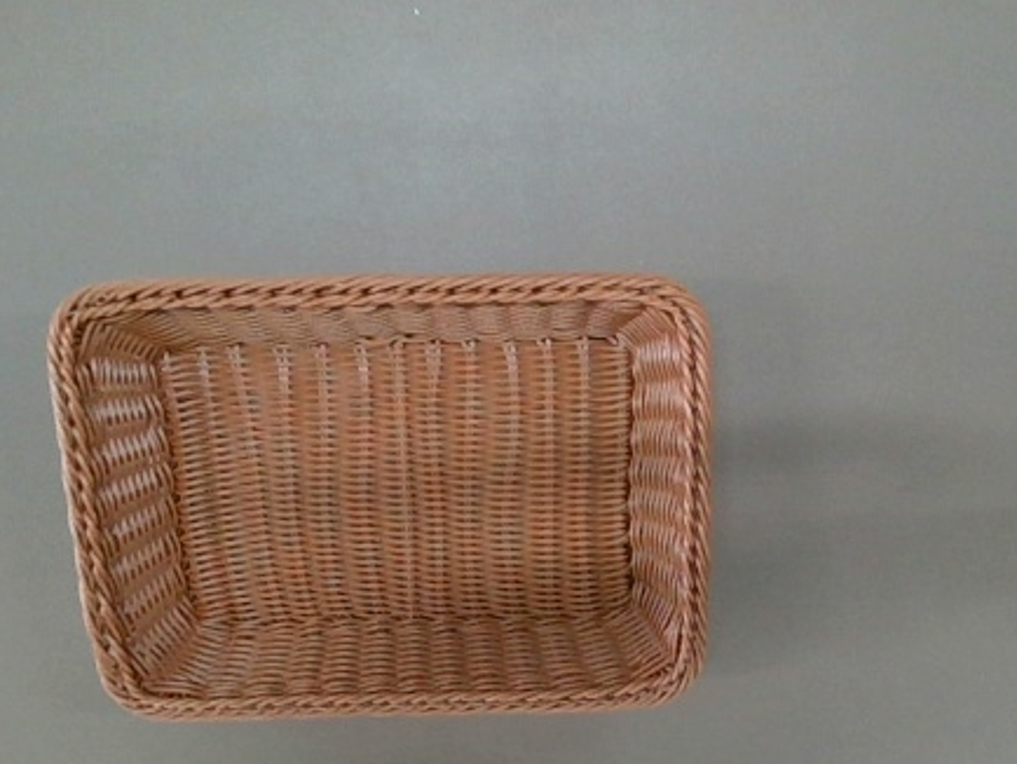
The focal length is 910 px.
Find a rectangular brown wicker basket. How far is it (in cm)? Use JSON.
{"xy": [385, 493], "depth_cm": 54.6}
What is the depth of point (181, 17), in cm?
48.8
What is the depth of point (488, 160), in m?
0.512
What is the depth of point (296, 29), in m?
0.491
